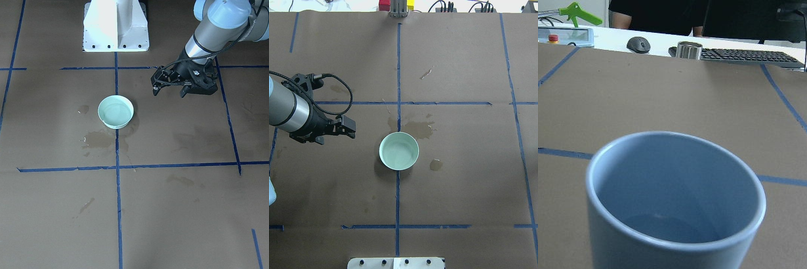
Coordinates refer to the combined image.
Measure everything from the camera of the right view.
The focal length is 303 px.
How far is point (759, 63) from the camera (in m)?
0.980
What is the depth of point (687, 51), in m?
0.684
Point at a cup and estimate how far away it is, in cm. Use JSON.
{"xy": [673, 211], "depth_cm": 18.9}
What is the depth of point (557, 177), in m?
0.288
